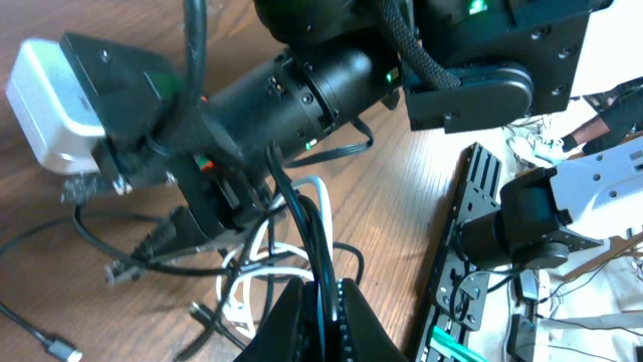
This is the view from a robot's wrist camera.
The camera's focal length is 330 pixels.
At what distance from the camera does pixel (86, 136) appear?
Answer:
Depth: 10.2 cm.
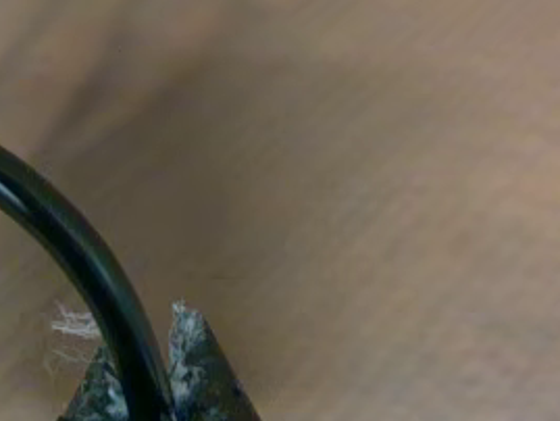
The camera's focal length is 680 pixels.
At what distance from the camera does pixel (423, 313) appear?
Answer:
Depth: 16.9 cm.
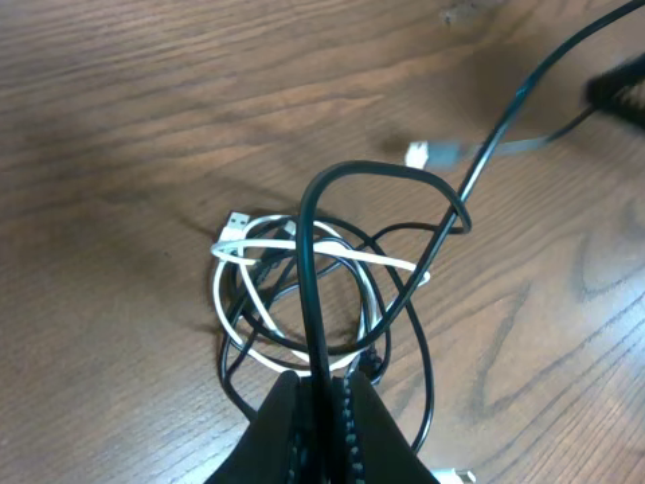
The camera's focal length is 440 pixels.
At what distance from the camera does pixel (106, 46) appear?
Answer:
Depth: 27.2 cm.
